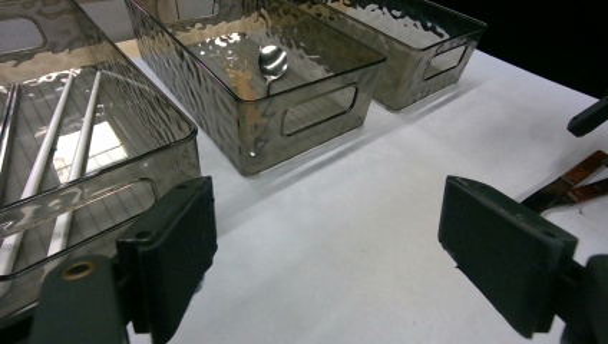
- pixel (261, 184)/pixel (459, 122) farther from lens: pixel (459, 122)
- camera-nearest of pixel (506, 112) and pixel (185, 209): pixel (185, 209)
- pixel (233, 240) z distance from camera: 22.2cm
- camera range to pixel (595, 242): 25.7cm
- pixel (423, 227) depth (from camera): 24.9cm
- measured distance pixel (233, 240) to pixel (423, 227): 14.9cm
